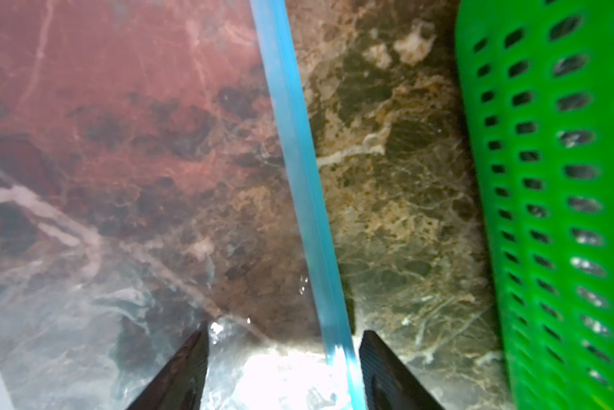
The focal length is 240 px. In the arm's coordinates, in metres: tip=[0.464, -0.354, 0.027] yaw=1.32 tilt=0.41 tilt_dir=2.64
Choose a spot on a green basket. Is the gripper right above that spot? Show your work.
Green basket: at (543, 55)
Going straight down, the gripper lands at: (281, 336)
Error right in the image ≈ 0.062 m
Error up in the image ≈ 0.088 m
Image right, in the arm's axes = (cos(yaw), sin(yaw)) = (cos(1.32), sin(1.32)) = (0.248, 0.969)
Image up, in the arm's axes = (-sin(yaw), cos(yaw)) = (-0.969, 0.248)
Move = error right × image right + error up × image up = 0.062 × (0.248, 0.969) + 0.088 × (-0.969, 0.248) = (-0.070, 0.082) m
Target = tip + move = (0.464, -0.354) + (-0.070, 0.082) = (0.394, -0.272) m
Distance to move = √((-0.070)² + 0.082²) = 0.108 m
Lined up (within 0.02 m)? 0.108 ≥ 0.02, so no
